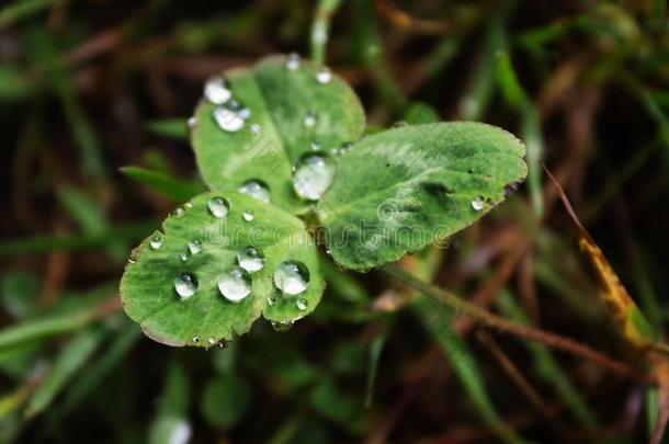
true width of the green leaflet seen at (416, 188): 0.9 centimeters
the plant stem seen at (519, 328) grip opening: 0.1 centimeters
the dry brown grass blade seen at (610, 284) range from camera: 8.8 centimeters
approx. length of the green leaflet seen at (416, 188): 1.6 centimeters
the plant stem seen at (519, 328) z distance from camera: 9.2 centimeters
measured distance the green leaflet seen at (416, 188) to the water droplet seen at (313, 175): 1.0 centimeters
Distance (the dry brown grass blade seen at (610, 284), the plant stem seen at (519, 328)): 0.9 centimeters
